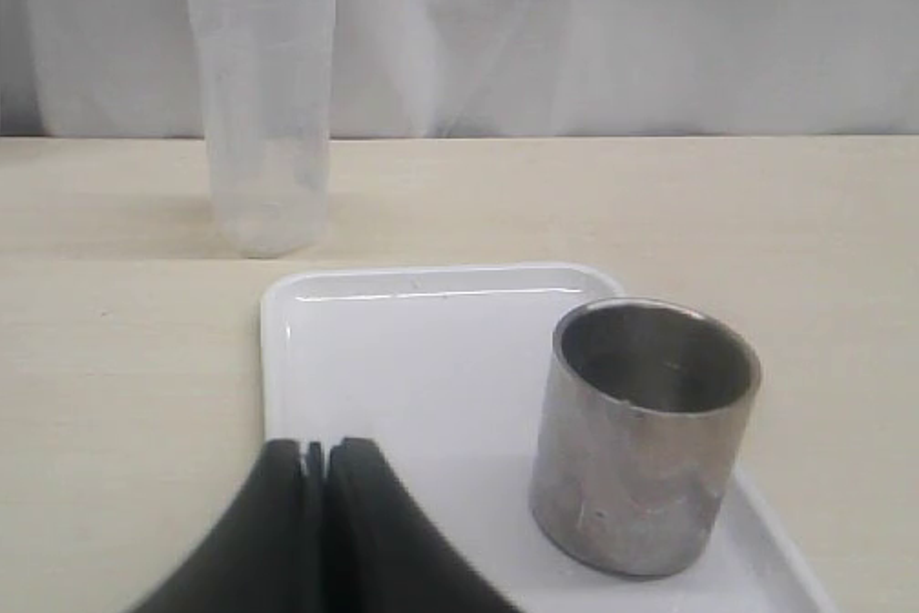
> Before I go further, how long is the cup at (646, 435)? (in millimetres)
105 millimetres
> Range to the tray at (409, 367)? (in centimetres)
44.7 centimetres
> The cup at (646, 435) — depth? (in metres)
0.313 metres
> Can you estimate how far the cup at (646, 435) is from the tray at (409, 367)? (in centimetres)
15.2 centimetres
